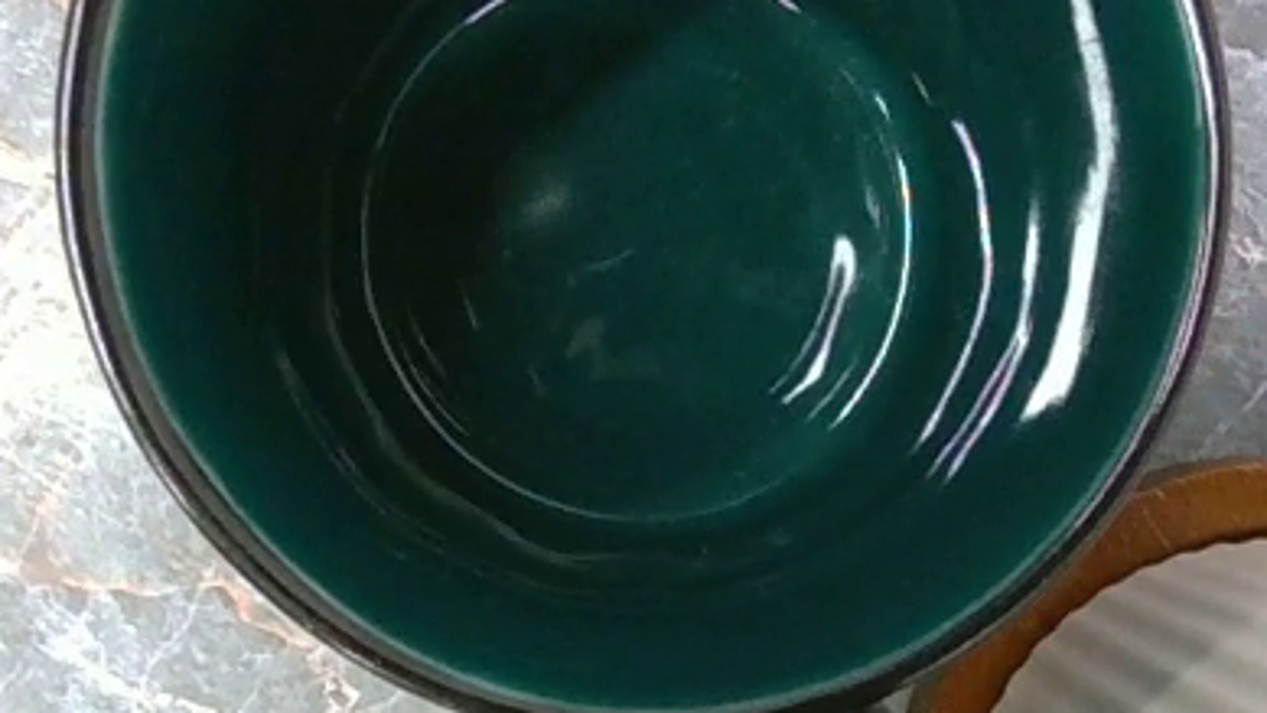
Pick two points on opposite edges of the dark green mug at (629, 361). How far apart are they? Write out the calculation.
True size ~ 8.3 cm
Opposite edges: (105, 361), (1187, 361)
Size in the image = 1187 - 105 = 1082 px
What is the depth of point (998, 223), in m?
0.14
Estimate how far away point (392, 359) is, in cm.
14.4
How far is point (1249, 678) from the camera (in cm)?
14.4
